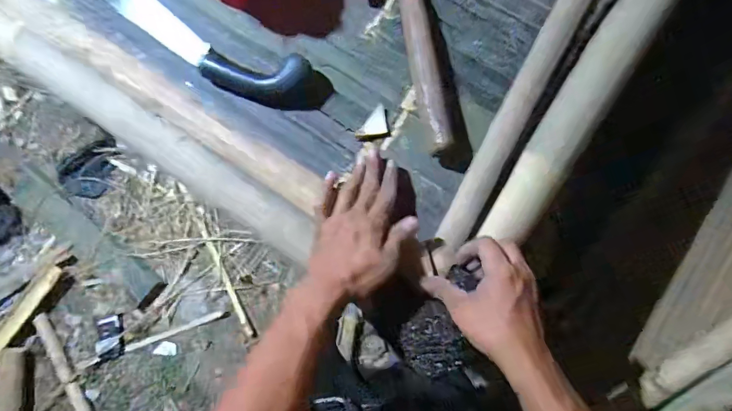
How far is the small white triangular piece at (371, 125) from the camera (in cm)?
48.2
